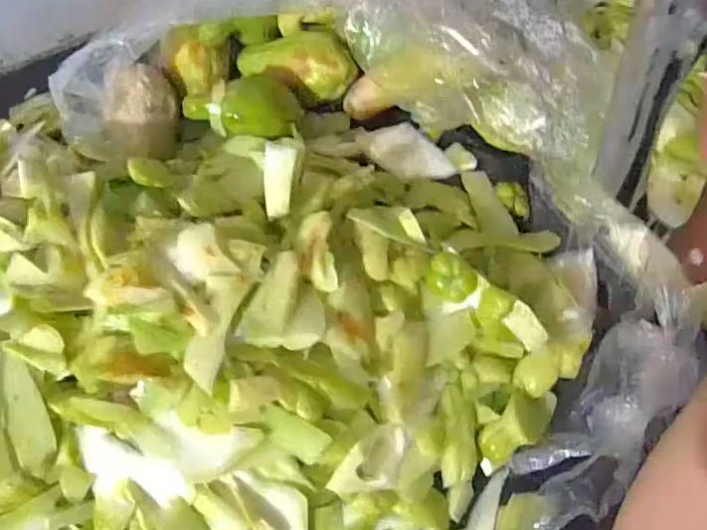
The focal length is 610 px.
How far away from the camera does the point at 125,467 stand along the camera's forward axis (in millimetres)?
348

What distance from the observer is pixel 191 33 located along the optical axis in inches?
20.72

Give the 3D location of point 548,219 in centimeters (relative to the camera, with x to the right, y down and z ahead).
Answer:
(16.8, -4.2, 50.5)

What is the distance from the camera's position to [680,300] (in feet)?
1.287

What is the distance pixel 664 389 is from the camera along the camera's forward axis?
14.49 inches

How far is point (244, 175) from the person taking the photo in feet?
1.555

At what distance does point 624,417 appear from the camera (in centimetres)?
36.4

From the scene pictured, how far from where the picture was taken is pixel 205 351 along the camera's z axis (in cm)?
35.7

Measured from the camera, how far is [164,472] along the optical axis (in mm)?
354

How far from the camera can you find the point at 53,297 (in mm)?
355

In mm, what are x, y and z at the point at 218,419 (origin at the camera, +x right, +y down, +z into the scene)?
(-80, 93, 352)

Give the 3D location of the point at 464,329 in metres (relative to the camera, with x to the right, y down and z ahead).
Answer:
(0.078, 0.043, 0.419)
